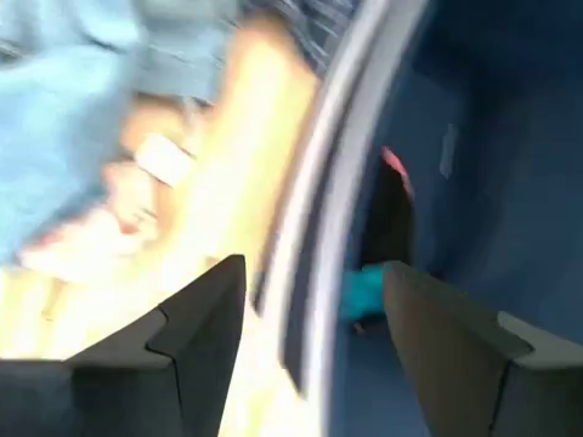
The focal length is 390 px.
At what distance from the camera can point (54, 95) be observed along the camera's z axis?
275mm

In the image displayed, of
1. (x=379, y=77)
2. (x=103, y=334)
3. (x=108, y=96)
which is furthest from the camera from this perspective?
(x=103, y=334)

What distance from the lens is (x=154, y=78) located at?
349 mm

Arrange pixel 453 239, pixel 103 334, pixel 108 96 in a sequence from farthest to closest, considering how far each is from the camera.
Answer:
pixel 453 239 > pixel 103 334 > pixel 108 96

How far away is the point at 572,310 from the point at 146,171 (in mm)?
413

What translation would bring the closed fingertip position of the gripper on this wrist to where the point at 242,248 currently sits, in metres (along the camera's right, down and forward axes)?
(-0.060, 0.014, 0.319)

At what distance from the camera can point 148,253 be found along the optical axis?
0.393 metres

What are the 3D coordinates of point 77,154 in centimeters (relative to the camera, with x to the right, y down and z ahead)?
(-16.4, -4.9, 29.3)

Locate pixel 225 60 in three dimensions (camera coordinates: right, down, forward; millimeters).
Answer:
(-67, -159, 391)

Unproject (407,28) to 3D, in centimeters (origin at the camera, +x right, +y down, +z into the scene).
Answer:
(6.3, -10.4, 21.6)

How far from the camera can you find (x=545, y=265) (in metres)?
0.395

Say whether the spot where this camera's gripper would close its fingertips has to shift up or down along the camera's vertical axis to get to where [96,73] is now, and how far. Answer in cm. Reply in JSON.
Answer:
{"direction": "up", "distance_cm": 12.7}

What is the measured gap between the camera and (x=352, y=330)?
46.2cm

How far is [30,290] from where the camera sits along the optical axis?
1.168 ft

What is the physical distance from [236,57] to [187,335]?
40.4cm

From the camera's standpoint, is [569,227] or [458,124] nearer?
[569,227]

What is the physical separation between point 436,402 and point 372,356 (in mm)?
391

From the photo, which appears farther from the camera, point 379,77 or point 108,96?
point 108,96

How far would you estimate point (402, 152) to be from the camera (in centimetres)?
49.0

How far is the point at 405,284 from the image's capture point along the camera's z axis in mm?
88

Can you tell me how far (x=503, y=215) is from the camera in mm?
449

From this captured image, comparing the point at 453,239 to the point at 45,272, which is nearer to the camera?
the point at 45,272

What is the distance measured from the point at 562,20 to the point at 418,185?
0.698 ft

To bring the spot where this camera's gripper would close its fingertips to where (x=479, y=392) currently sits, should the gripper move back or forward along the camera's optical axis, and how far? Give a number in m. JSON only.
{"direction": "back", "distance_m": 0.046}

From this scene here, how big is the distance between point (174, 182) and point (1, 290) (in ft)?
0.610

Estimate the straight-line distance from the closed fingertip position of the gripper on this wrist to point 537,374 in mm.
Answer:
63

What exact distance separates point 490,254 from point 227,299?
17.30 inches
